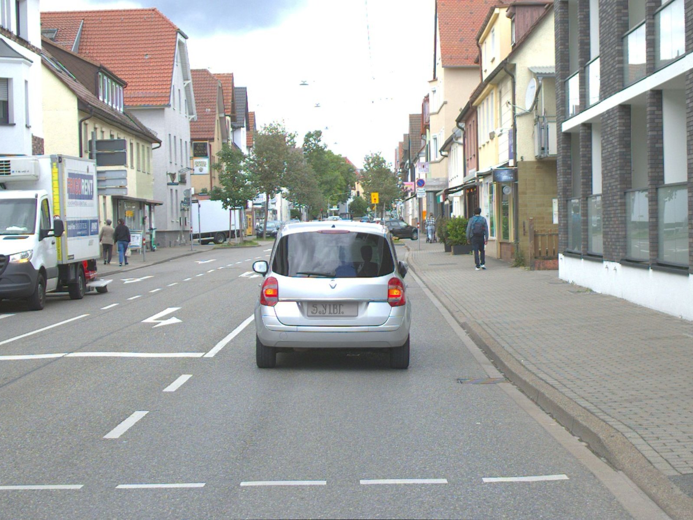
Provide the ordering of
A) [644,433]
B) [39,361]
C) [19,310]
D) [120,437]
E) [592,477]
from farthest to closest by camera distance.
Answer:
[19,310]
[39,361]
[120,437]
[644,433]
[592,477]

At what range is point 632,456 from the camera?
9.01m

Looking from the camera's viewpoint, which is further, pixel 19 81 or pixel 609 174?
pixel 19 81

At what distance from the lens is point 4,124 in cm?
4208

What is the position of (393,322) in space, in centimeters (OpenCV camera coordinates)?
(47, 63, 1498)

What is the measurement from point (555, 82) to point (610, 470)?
3251 centimetres

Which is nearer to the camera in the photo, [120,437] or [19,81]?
[120,437]

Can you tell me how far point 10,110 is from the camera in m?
42.5

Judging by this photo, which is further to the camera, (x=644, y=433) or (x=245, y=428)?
(x=245, y=428)

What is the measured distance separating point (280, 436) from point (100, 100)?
4737 centimetres

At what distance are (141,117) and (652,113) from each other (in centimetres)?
4877

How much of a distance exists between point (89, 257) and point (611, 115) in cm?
1082

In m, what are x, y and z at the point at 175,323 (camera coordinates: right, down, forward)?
(-2.58, 0.96, 22.37)

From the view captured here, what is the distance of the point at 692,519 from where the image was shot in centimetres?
725

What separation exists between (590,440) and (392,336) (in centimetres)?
477

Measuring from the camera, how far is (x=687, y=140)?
73.4 feet

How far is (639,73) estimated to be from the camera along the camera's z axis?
985 inches

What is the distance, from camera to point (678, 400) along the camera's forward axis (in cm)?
1158

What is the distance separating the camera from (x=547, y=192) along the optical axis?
4193 cm

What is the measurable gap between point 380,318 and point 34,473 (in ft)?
20.3

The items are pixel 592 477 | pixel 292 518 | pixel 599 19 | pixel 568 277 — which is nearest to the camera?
pixel 292 518

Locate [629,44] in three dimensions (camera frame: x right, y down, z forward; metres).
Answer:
(4.82, -3.64, 25.31)

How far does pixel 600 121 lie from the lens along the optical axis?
29379mm
